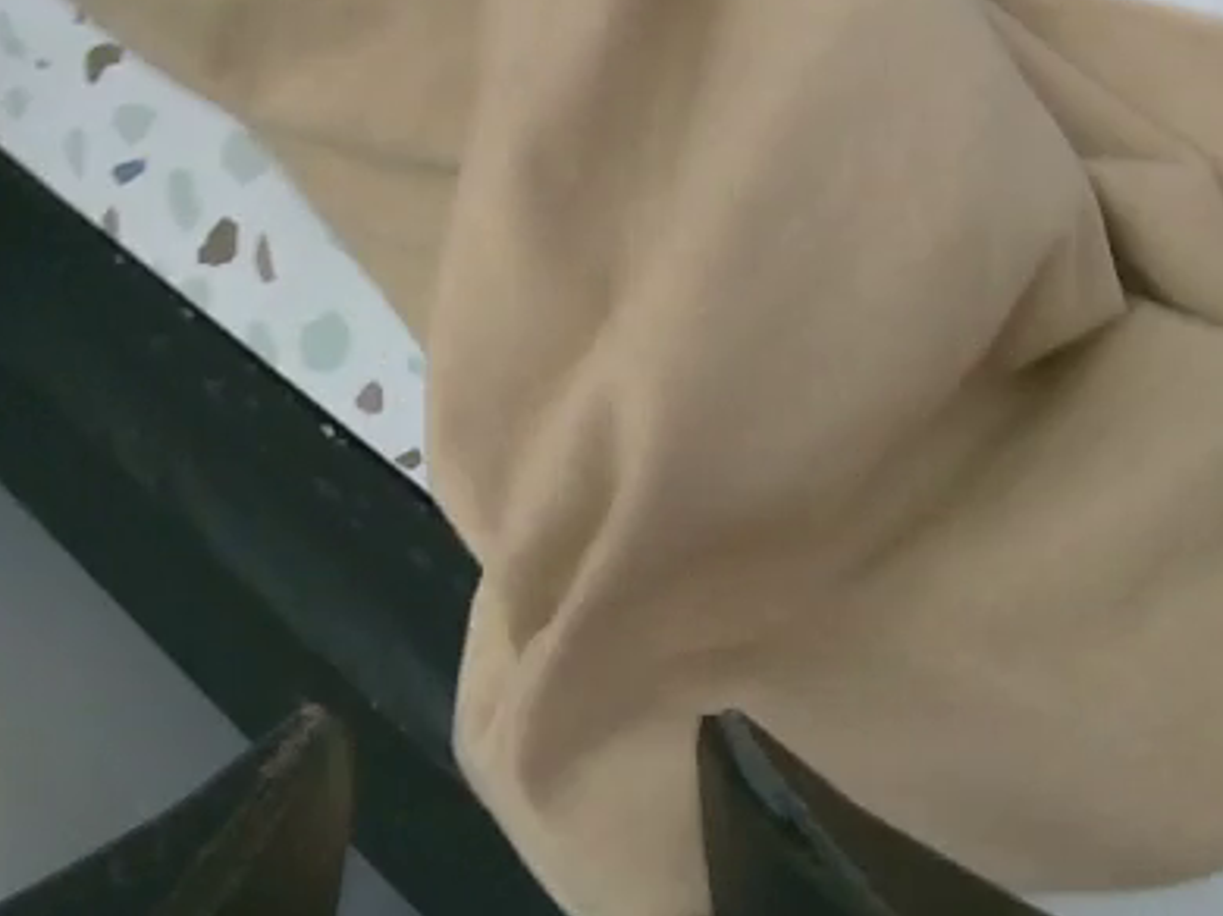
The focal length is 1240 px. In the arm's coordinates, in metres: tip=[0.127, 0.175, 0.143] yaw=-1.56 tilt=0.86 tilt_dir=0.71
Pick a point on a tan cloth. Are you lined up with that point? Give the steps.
Tan cloth: pixel (970, 387)
Where the gripper would land if lowered vertically: (846, 561)
Gap right in the image ≈ 0.016 m
Gap up in the image ≈ 0.032 m
Image right, in the arm's axes = (cos(yaw), sin(yaw)) = (cos(-1.56), sin(-1.56)) = (0.011, -1.000)
Image up, in the arm's axes = (-sin(yaw), cos(yaw)) = (1.000, 0.011)
Move = gap right × image right + gap up × image up = 0.016 × (0.011, -1.000) + 0.032 × (1.000, 0.011) = (0.032, -0.016) m
Goal = tip + move = (0.127, 0.175) + (0.032, -0.016) = (0.159, 0.159) m
Length of the move = √(0.032² + (-0.016)²) = 0.036 m
Lined up (within 0.02 m)? 0.036 ≥ 0.02, so no
